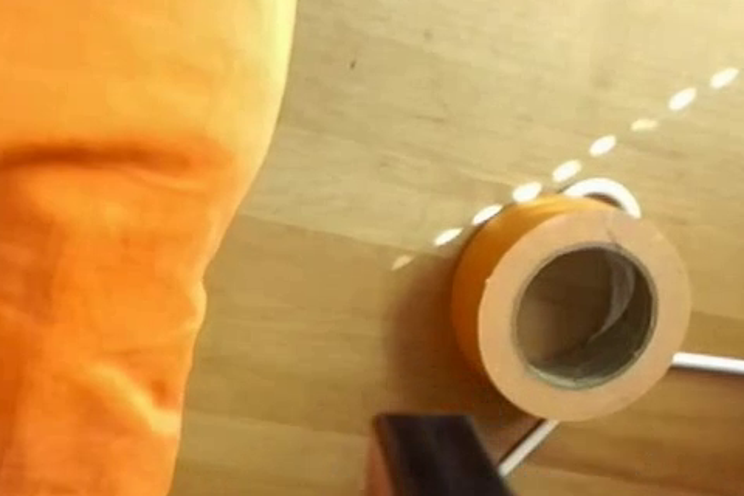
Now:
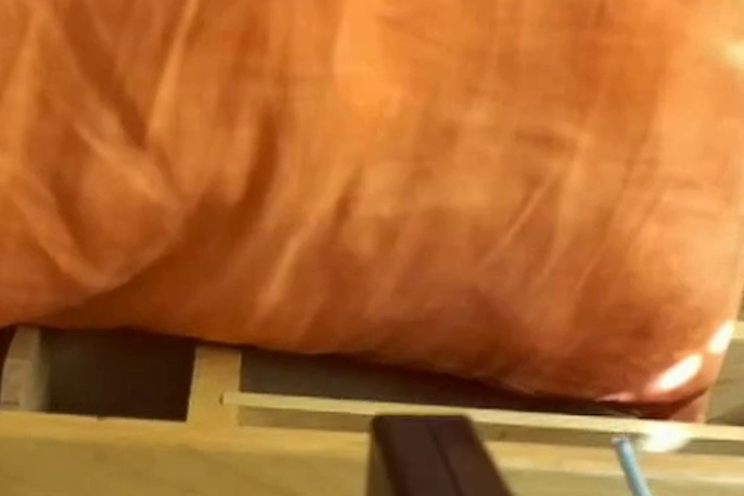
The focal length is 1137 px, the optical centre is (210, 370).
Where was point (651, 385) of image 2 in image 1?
out of view
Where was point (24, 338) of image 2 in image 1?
out of view
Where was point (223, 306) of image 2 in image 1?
out of view
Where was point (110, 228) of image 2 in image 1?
out of view
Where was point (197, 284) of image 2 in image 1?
out of view
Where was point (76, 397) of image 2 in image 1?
out of view
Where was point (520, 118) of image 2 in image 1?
out of view
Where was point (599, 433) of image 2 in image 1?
out of view
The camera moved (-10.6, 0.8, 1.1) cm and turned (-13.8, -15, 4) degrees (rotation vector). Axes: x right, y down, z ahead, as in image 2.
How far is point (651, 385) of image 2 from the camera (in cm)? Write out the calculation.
Match in image 1: out of view, so can't triangulate
Estimated depth: about 42.4 cm
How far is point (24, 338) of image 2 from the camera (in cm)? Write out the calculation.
Match in image 1: out of view, so can't triangulate
Estimated depth: about 43.0 cm
